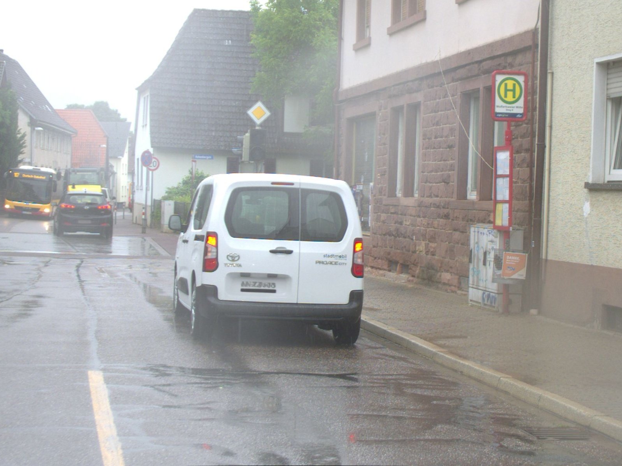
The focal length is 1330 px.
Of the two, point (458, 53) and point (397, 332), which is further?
point (458, 53)

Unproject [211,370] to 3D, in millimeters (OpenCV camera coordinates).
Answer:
(-988, 1356, 13241)

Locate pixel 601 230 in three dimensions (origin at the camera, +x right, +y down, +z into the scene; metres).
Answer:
(3.29, -0.03, 15.12)

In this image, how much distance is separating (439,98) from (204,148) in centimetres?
3287

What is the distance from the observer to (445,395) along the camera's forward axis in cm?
1070

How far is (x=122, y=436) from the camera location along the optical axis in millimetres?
8359

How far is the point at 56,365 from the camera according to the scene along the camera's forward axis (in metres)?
11.7

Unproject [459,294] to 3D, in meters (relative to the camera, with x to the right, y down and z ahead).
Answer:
(2.27, 0.93, 20.36)

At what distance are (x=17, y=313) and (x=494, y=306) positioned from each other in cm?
622

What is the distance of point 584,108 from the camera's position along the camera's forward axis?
52.0 feet

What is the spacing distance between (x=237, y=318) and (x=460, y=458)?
5.61 m

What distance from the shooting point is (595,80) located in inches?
612

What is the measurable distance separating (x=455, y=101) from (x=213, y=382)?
1100 cm

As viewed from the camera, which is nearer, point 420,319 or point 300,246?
point 300,246

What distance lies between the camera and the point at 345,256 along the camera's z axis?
1366 cm

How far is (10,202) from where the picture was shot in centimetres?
7035

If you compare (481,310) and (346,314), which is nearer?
(346,314)

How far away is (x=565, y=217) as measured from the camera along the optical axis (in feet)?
53.8

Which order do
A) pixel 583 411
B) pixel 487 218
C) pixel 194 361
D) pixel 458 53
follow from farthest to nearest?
pixel 458 53 > pixel 487 218 > pixel 194 361 > pixel 583 411

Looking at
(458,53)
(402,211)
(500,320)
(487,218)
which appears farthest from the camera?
(402,211)

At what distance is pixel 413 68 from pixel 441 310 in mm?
7023

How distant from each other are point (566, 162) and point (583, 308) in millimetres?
1864

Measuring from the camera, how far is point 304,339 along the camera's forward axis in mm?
13715
